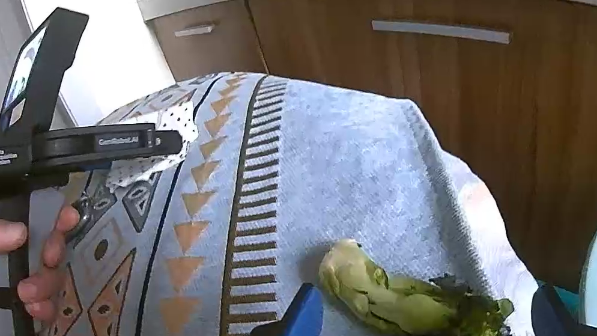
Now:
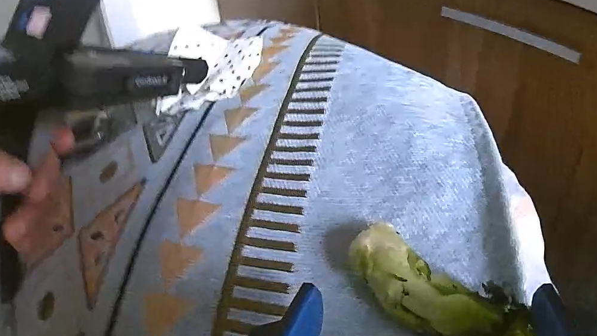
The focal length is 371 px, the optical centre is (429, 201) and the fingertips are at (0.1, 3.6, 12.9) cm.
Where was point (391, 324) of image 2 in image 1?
[368, 330]
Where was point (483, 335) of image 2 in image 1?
[443, 329]
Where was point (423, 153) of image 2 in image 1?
[371, 167]
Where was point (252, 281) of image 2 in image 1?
[243, 316]
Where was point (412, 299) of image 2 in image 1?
[378, 307]
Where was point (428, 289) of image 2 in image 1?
[389, 295]
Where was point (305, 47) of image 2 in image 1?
[251, 92]
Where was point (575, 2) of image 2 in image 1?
out of view
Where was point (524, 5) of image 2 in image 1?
[448, 1]
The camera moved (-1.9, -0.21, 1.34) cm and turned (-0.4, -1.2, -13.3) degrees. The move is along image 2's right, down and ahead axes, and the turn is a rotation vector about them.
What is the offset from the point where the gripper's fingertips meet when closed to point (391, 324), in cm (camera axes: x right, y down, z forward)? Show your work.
Match in image 1: (368, 330)
Lens distortion: too large to triangulate
Depth ≈ 13.8 cm
Right of the camera ≈ -1.5 cm
Down from the camera ≈ 4.8 cm
From the fingertips = (right, down, depth) − fingertips = (-1.5, 4.8, 13.8) − (0.1, 3.6, 12.9) = (-1.6, 1.2, 0.9) cm
Between the fingers? maybe
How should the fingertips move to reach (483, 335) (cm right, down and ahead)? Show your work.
Match in image 1: (443, 329)
Lens distortion: small
Corrected for the turn = (443, 329) rotated by (0.4, 1.2, 13.3) degrees = (421, 327)
Shift in x = 421 − 483 = -62 px
Pixels from centre = 421 − 429 = -8 px
Depth = (focal length × move right − pixels from centre × move ahead) / shift = (371 × (-1.9) − (-8) × 1.34) / (-62) = (-704.9 − (-10.72)) / (-62) = -694.18 / (-62) = 11.2 cm
Right of the camera ≈ 1.7 cm
Down from the camera ≈ 4.3 cm
From the fingertips = (right, down, depth) − fingertips = (1.7, 4.3, 11.2) − (0.1, 3.6, 12.9) = (1.6, 0.7, -1.7) cm
Between the fingers? yes
